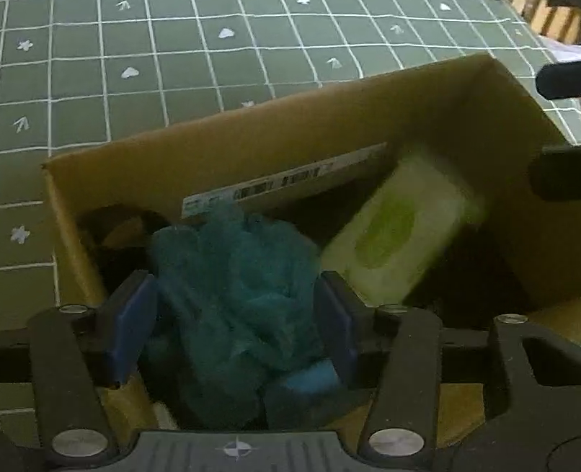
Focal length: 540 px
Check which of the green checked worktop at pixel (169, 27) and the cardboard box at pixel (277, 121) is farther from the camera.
green checked worktop
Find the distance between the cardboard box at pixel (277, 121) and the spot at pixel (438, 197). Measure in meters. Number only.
0.114
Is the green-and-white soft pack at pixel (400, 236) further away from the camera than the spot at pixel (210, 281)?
yes
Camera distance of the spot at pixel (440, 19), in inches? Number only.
23.1
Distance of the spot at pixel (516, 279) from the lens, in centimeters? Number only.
33.0
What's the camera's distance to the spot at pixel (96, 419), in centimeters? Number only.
6.6
